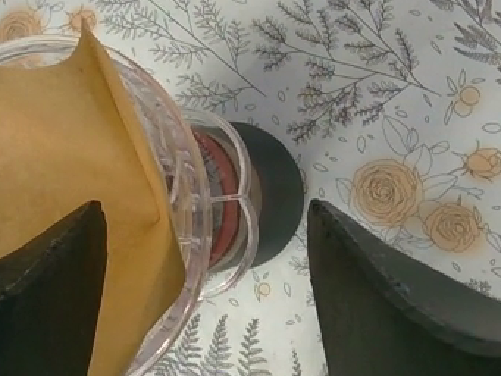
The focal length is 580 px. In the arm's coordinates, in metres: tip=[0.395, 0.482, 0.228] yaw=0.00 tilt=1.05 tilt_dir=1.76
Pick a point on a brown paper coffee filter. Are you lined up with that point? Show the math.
Brown paper coffee filter: pixel (52, 141)
Where the gripper would land if lowered straight down: (320, 220)
Gap right in the image: about -0.041 m
Gap up in the image: about 0.021 m
Image right, in the arm's axes = (cos(yaw), sin(yaw)) = (cos(0.00), sin(0.00)) = (1.000, 0.000)
Image up, in the arm's axes = (-sin(yaw), cos(yaw)) = (0.000, 1.000)
Move = gap right * image right + gap up * image up = -0.041 * (1.000, 0.000) + 0.021 * (0.000, 1.000) = (-0.041, 0.021) m
New position = tip + move = (0.395, 0.482) + (-0.041, 0.021) = (0.354, 0.503) m
Distance to move = sqrt((-0.041)^2 + 0.021^2) = 0.046 m
Lined up (within 0.02 m)? 0.046 >= 0.02, so no
